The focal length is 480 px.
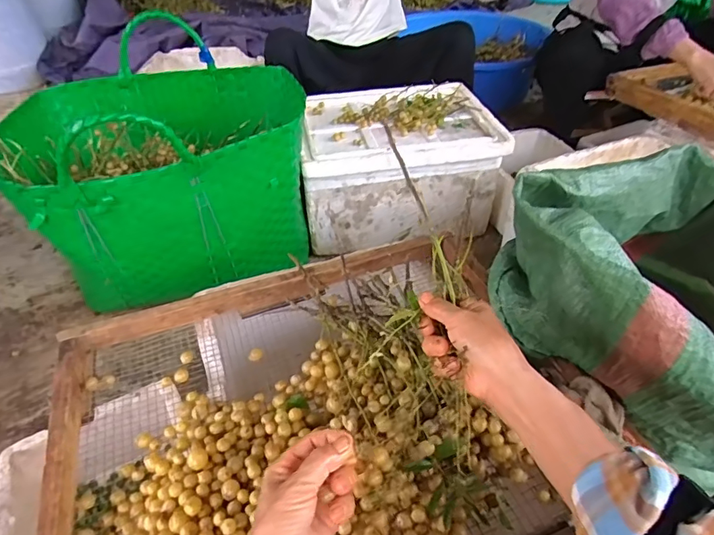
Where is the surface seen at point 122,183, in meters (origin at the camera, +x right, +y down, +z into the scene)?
(-0.403, -0.144, 0.823)

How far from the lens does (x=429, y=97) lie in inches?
46.75

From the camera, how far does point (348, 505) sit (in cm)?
37.3

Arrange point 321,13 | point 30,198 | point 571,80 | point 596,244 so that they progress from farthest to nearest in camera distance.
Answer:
point 321,13 → point 571,80 → point 30,198 → point 596,244

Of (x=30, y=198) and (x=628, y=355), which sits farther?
(x=30, y=198)

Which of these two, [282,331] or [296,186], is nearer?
[282,331]

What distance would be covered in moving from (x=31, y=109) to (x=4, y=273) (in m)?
0.431

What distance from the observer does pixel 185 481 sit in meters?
0.483

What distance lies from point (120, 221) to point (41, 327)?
1.455 ft

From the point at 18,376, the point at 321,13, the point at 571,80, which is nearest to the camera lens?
the point at 18,376

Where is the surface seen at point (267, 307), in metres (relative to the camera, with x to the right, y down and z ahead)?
(-0.130, 0.058, 0.697)

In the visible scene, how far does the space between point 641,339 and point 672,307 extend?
0.037 meters

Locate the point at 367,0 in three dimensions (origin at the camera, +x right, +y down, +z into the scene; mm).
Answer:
(33, -800, 1440)

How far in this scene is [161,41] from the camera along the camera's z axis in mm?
2055

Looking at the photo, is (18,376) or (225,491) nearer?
(225,491)

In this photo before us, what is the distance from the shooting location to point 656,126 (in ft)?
3.894

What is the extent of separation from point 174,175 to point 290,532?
66.5 centimetres

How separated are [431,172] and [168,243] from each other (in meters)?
0.607

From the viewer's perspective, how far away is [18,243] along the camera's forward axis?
131.2 cm

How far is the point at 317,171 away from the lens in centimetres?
104.6

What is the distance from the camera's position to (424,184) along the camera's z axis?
1148 millimetres

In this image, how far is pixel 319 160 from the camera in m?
1.045

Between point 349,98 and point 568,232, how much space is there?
969mm
